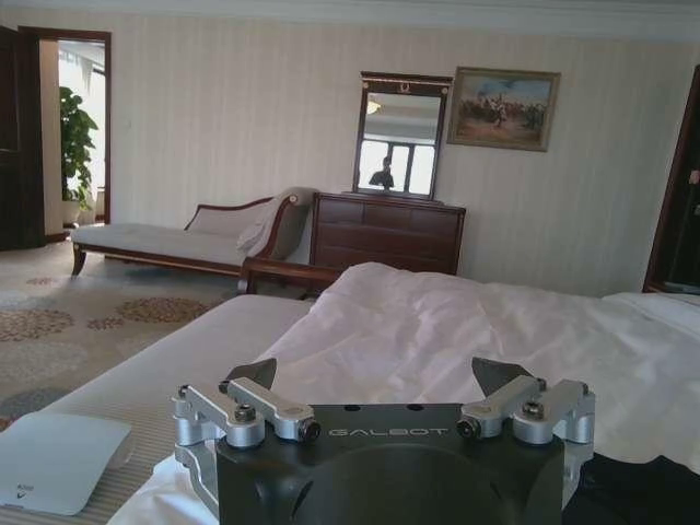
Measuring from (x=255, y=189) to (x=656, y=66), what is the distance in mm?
3300

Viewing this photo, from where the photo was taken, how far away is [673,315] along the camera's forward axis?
55.31 inches

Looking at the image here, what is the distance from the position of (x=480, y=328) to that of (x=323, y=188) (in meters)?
2.817

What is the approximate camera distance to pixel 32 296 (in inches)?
108.82

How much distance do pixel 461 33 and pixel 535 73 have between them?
661 mm

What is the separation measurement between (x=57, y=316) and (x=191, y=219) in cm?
161.4

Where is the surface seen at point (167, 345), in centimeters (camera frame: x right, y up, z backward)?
(-52.7, -22.1, -123.2)

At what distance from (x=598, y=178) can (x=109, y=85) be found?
167.26 inches

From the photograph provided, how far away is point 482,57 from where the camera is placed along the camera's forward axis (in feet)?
11.080

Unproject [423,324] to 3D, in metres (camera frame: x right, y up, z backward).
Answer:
(0.184, -0.144, -1.103)

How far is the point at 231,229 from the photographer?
3742mm

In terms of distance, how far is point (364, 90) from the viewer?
348.8cm

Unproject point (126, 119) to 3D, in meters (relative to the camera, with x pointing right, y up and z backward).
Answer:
(-2.035, 1.339, -3.869)

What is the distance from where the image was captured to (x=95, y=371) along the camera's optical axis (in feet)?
6.316

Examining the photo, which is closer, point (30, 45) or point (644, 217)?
point (644, 217)

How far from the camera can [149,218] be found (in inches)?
156.87

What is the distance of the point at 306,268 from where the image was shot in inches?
74.18

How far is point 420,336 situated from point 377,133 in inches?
112.11

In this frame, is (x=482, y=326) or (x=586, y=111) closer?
(x=482, y=326)

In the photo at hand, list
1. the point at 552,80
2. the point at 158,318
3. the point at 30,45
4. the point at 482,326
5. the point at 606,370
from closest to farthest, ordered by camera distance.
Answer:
the point at 606,370 → the point at 482,326 → the point at 158,318 → the point at 552,80 → the point at 30,45

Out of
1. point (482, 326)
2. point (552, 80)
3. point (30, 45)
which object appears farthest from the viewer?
point (30, 45)

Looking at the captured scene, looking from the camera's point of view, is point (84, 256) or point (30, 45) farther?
point (30, 45)

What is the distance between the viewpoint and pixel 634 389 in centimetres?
82.4
